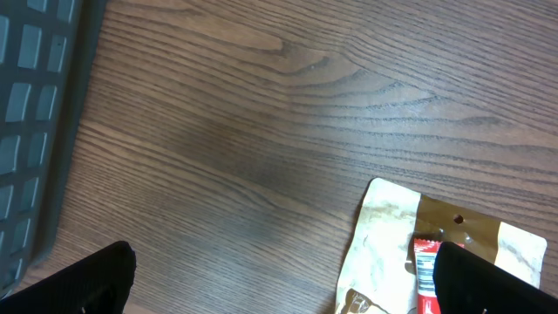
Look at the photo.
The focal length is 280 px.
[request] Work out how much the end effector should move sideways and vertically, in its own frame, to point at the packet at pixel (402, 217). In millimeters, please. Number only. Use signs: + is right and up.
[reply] [104, -80]
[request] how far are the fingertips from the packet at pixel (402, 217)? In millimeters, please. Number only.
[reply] 181
